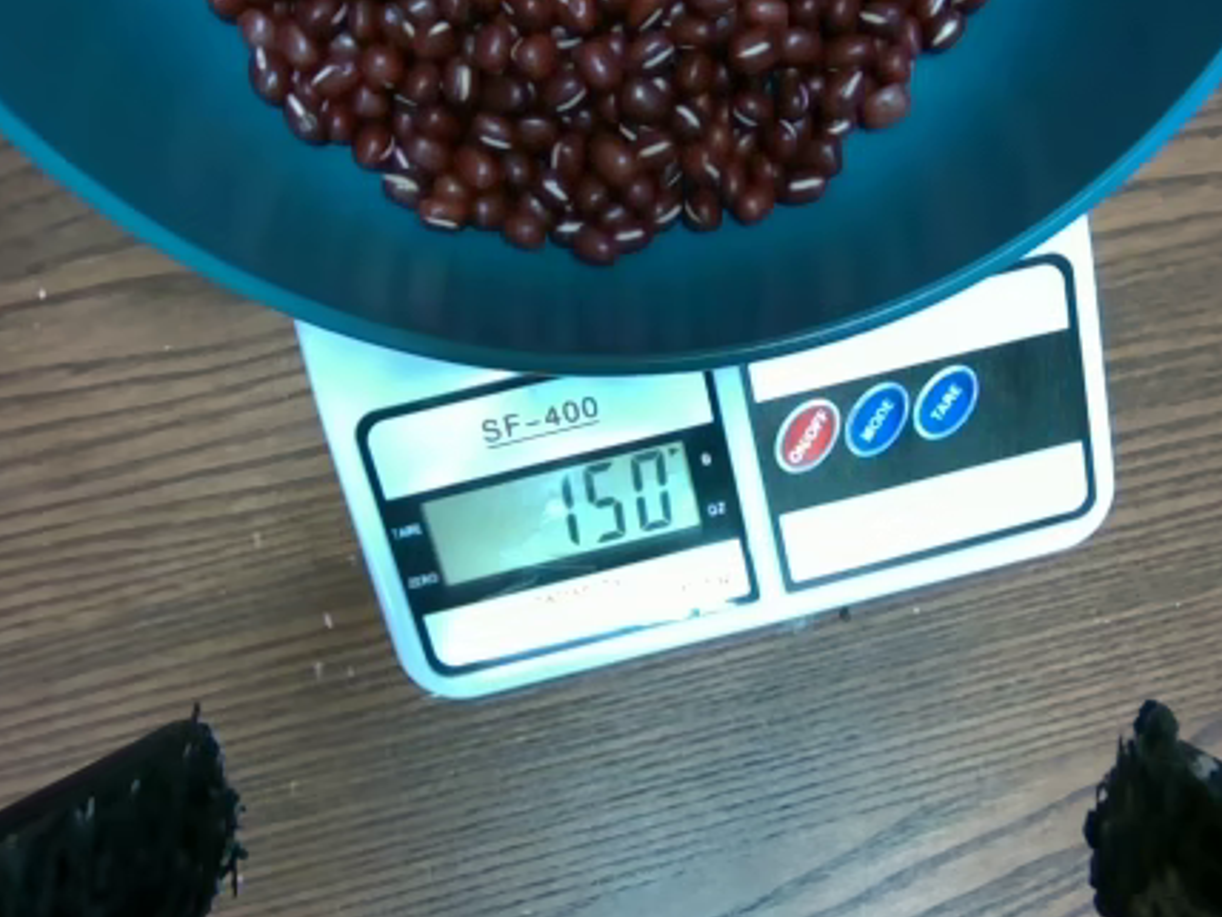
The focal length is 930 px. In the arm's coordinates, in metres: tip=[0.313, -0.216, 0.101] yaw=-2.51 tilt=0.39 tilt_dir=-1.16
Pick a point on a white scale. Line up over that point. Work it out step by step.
White scale: at (609, 518)
Spot straight below the gripper: (640, 581)
Error right in the image ≈ -0.007 m
Error up in the image ≈ 0.013 m
Image right, in the arm's axes = (cos(yaw), sin(yaw)) = (cos(-2.51), sin(-2.51)) = (-0.807, -0.590)
Image up, in the arm's axes = (-sin(yaw), cos(yaw)) = (0.590, -0.807)
Move = error right * image right + error up * image up = -0.007 * (-0.807, -0.590) + 0.013 * (0.590, -0.807) = (0.013, -0.006) m
Goal = tip + move = (0.313, -0.216) + (0.013, -0.006) = (0.326, -0.222) m
Length of the move = sqrt(0.013^2 + (-0.006)^2) = 0.014 m
Lined up already (within 0.02 m)? 0.014 < 0.02, so yes
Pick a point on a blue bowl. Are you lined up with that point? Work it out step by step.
Blue bowl: at (64, 21)
Spot straight below the gripper: (640, 581)
Error right in the image ≈ -0.072 m
Error up in the image ≈ 0.083 m
Image right, in the arm's axes = (cos(yaw), sin(yaw)) = (cos(-2.51), sin(-2.51)) = (-0.807, -0.590)
Image up, in the arm's axes = (-sin(yaw), cos(yaw)) = (0.590, -0.807)
Move = error right * image right + error up * image up = -0.072 * (-0.807, -0.590) + 0.083 * (0.590, -0.807) = (0.107, -0.025) m
Goal = tip + move = (0.313, -0.216) + (0.107, -0.025) = (0.420, -0.241) m
Length of the move = sqrt(0.107^2 + (-0.025)^2) = 0.110 m
Lined up (within 0.02 m)? 0.110 >= 0.02, so no
